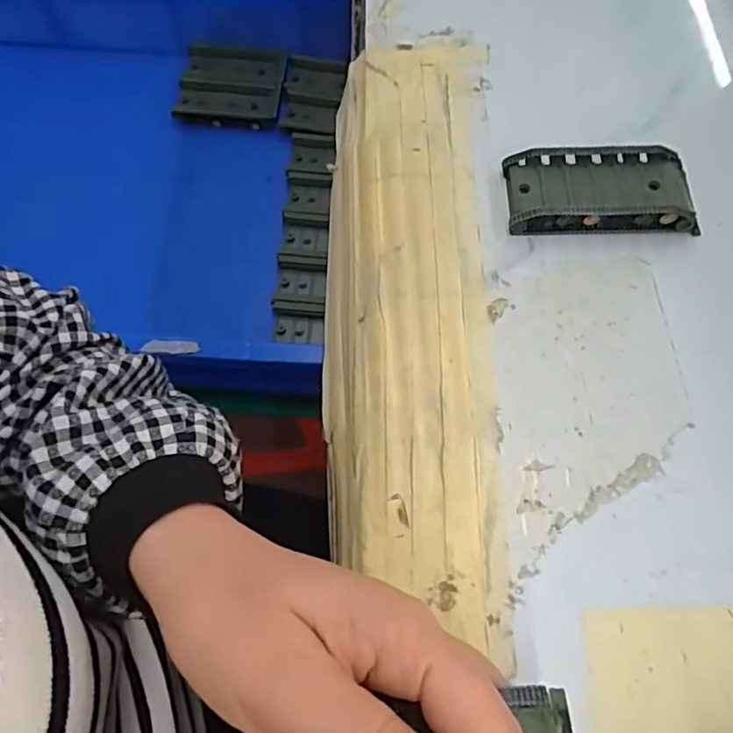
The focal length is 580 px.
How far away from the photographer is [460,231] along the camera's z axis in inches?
11.76

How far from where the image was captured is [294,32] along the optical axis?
548 millimetres

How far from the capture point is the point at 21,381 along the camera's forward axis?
269 millimetres

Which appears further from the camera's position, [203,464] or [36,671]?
[203,464]

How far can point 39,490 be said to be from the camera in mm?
204

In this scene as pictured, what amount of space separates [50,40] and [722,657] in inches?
28.47

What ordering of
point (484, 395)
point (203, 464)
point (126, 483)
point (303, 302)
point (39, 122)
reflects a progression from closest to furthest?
point (126, 483) < point (203, 464) < point (484, 395) < point (303, 302) < point (39, 122)

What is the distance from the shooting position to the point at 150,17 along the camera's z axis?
1.781 feet

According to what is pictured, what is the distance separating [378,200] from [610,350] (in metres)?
0.139

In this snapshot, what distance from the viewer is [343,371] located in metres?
0.271

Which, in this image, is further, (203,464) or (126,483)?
(203,464)

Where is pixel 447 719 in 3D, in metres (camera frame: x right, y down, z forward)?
(0.023, 0.099, 0.162)

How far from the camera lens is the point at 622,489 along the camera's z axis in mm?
251

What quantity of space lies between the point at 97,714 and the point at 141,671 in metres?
0.103

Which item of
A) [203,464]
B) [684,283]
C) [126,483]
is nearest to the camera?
[126,483]

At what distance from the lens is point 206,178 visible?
1.809ft

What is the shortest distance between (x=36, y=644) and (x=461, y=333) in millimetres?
202

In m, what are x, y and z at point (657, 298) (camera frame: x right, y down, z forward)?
(0.145, -0.034, 0.288)

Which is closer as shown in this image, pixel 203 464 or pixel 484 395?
pixel 203 464

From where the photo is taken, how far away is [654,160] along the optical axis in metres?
0.302

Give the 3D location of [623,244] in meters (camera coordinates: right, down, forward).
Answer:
(0.132, -0.063, 0.298)

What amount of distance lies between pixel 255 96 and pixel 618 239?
39.7 cm

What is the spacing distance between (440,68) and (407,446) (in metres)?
0.234
